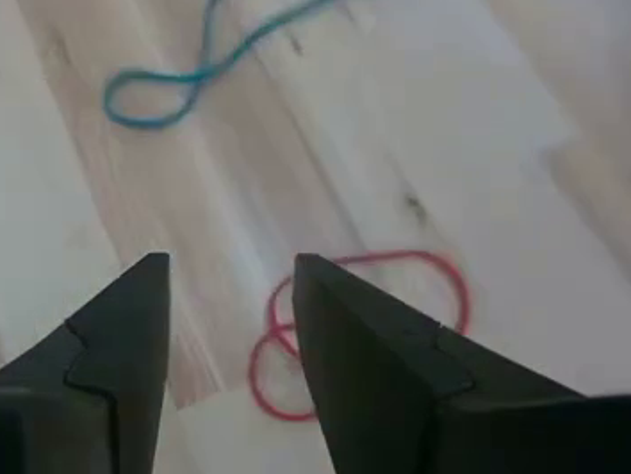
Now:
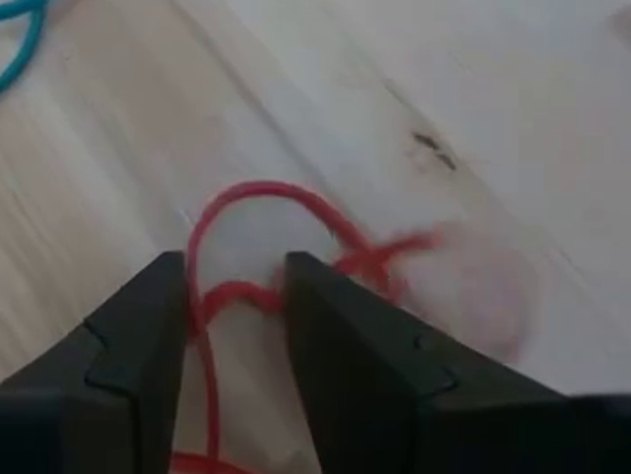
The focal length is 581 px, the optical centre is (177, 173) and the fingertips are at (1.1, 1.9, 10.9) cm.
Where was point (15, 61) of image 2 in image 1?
[180, 108]
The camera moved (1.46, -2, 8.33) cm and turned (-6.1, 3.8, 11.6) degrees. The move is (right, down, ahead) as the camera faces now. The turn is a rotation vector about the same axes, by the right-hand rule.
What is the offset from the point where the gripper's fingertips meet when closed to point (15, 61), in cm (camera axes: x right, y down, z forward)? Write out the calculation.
Same point in image 1: (180, 108)
Lens distortion: small
Without the rotation = (180, 108) rotated by (6.1, -3.8, -11.6) degrees = (122, 49)
Parallax in x = 122 - 15 = 107 px
Pixels from centre = 122 - 177 = -55 px
Depth = (focal length · move right - pixels from centre · move ahead) / parallax = (581 · 1.46 - (-55) · 8.33) / 107 = (848.26 - (-458.15)) / 107 = 1306.41 / 107 = 12.2 cm
Right of the camera = (x - centre x) · depth / focal length = (15 - 177) · 12.2 / 581 = -3.4 cm
Down from the camera = (y - centre y) · depth / focal length = (61 - 173) · 12.2 / 581 = -2.4 cm
From the fingertips = (right, down, depth) - fingertips = (-3.4, -2.4, 12.2) - (1.1, 1.9, 10.9) = (-4.5, -4.3, 1.3) cm
Between the fingers? no
